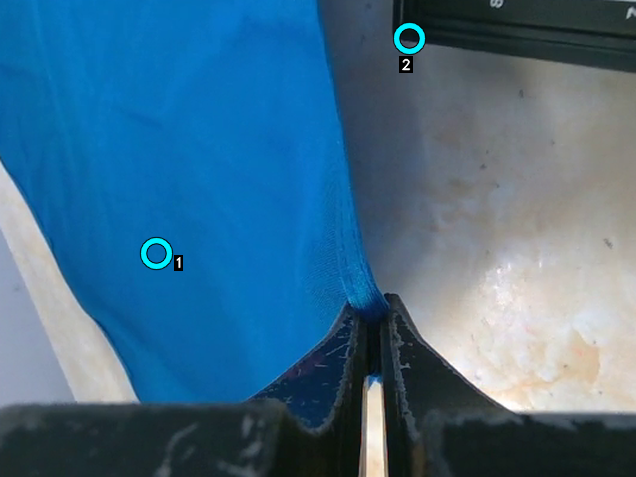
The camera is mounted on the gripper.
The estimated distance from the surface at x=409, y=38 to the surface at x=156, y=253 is 11.1 inches.
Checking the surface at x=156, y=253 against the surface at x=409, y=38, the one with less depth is the surface at x=409, y=38.
